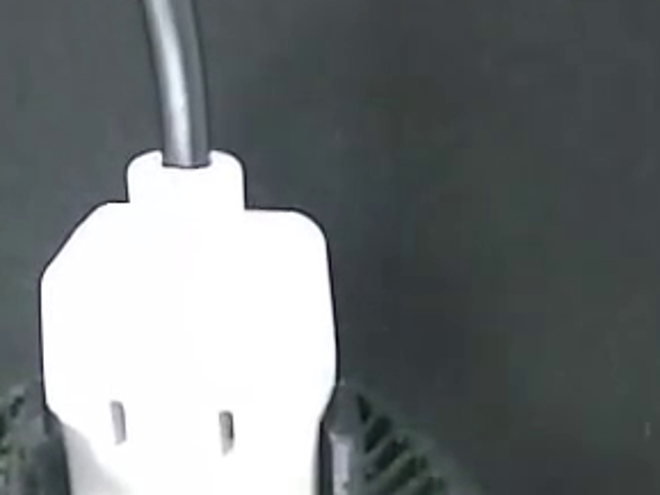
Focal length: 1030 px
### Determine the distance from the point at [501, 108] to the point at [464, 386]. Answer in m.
About 0.044 metres.

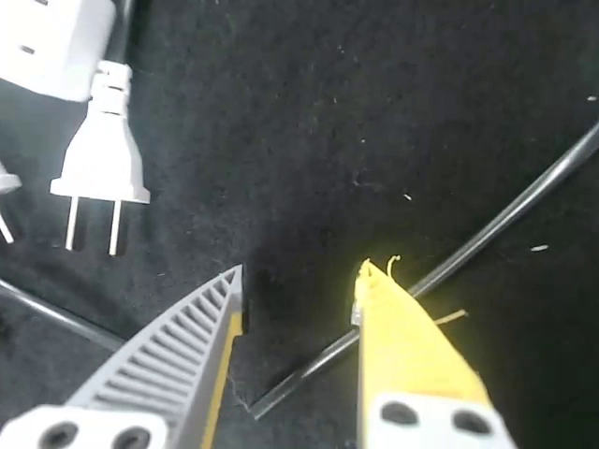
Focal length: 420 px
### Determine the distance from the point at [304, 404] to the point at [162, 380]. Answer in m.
About 0.063 metres.

